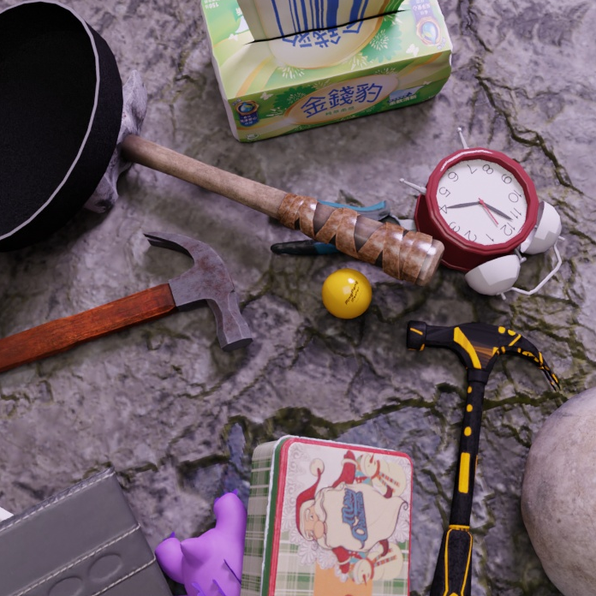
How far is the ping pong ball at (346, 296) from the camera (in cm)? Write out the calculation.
Edges: (346, 268), (346, 319)
Physical size across the view ~ 4.1 cm
Size in the image = 319 - 268 = 51 px
Focal length ~ 790 px
Depth = focal length * physical size / size in the image = 790 * 4.1 / 51 = 63.5 cm
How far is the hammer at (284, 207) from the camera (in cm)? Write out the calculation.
Edges: (116, 146), (443, 253)
Physical size across the view ~ 27.7 cm
Size in the image = sqrt((443 - 116)**2 + (253 - 146)**2) = 344 px
Depth = focal length * physical size / size in the image = 790 * 27.7 / 344 = 63.6 cm
